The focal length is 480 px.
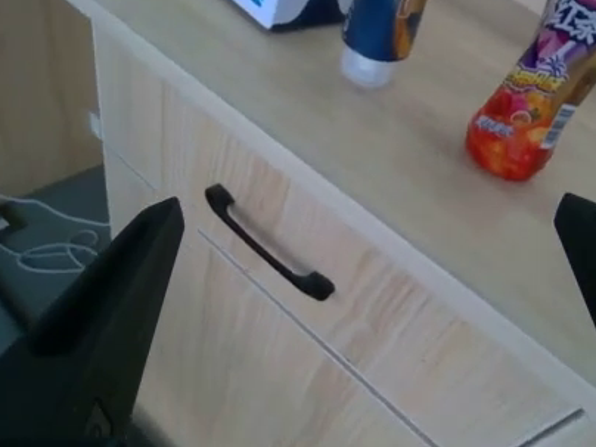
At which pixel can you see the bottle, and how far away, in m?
[561, 62], 0.288 m

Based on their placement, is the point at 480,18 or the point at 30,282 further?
the point at 30,282

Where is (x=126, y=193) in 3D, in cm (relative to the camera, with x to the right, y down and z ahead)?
(-19.0, -3.2, 55.4)

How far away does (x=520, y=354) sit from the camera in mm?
275

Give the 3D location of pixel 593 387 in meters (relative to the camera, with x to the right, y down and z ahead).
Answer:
(0.167, 0.093, 0.257)

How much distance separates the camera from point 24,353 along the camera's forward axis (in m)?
0.08

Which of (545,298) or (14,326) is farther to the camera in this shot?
(14,326)

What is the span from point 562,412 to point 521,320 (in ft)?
0.21

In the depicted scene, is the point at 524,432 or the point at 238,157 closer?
the point at 524,432

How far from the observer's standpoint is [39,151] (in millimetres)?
1394

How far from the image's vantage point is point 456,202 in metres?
0.33

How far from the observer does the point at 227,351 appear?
1.918 feet

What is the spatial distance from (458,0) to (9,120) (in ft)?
3.82

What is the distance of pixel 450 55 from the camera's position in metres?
0.48

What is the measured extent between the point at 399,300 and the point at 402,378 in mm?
80

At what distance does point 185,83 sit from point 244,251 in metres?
0.15

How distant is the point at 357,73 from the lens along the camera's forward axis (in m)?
0.40

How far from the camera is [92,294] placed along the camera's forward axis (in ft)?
0.30
